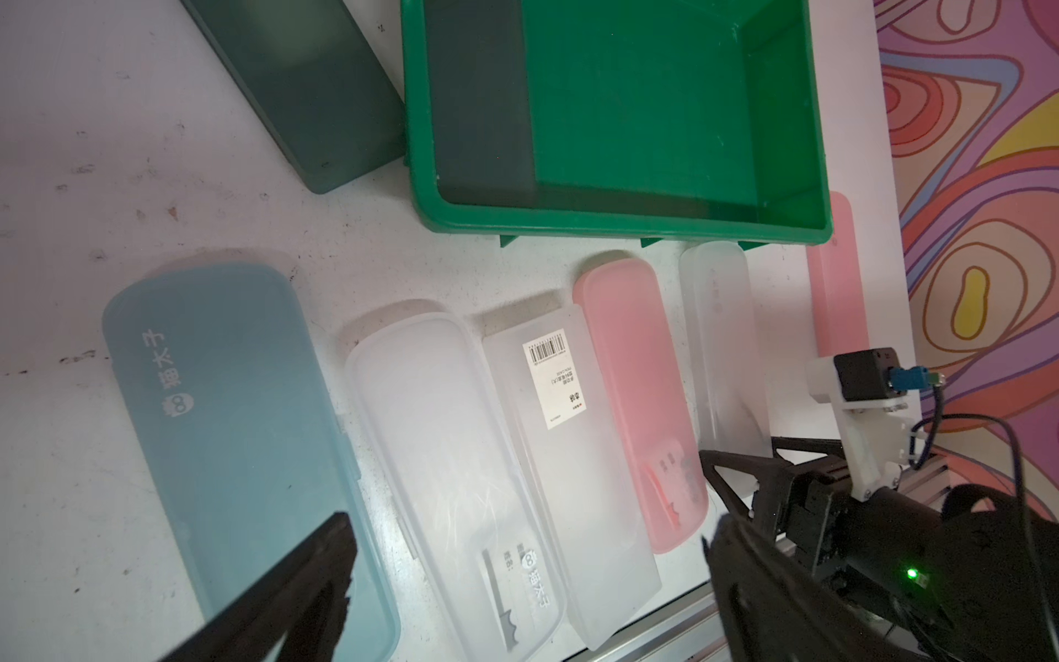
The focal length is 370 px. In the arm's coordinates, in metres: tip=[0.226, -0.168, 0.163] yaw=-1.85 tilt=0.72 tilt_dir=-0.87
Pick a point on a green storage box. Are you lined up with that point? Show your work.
Green storage box: pixel (601, 118)
Going straight down, the gripper lands at: (428, 442)
Gap right in the image ≈ 0.133 m
Gap up in the image ≈ 0.230 m
Image right, in the arm's axes = (cos(yaw), sin(yaw)) = (cos(-1.85), sin(-1.85)) = (-0.276, -0.961)
Image up, in the arm's axes = (-sin(yaw), cos(yaw)) = (0.961, -0.276)
Move = gap right × image right + gap up × image up = 0.133 × (-0.276, -0.961) + 0.230 × (0.961, -0.276) = (0.184, -0.191) m
Goal = tip + move = (0.226, -0.168) + (0.184, -0.191) = (0.410, -0.359) m
Length of the move = √(0.184² + (-0.191)²) = 0.265 m
Lined up (within 0.02 m)? 0.265 ≥ 0.02, so no
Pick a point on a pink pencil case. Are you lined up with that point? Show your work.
Pink pencil case: pixel (615, 293)
Going straight down, the gripper lands at: (428, 442)
Gap right in the image ≈ 0.138 m
Gap up in the image ≈ 0.094 m
Image right, in the arm's axes = (cos(yaw), sin(yaw)) = (cos(-1.85), sin(-1.85)) = (-0.276, -0.961)
Image up, in the arm's axes = (-sin(yaw), cos(yaw)) = (0.961, -0.276)
Move = gap right × image right + gap up × image up = 0.138 × (-0.276, -0.961) + 0.094 × (0.961, -0.276) = (0.052, -0.159) m
Goal = tip + move = (0.226, -0.168) + (0.052, -0.159) = (0.278, -0.327) m
Length of the move = √(0.052² + (-0.159)²) = 0.167 m
Lined up (within 0.02 m)? 0.167 ≥ 0.02, so no
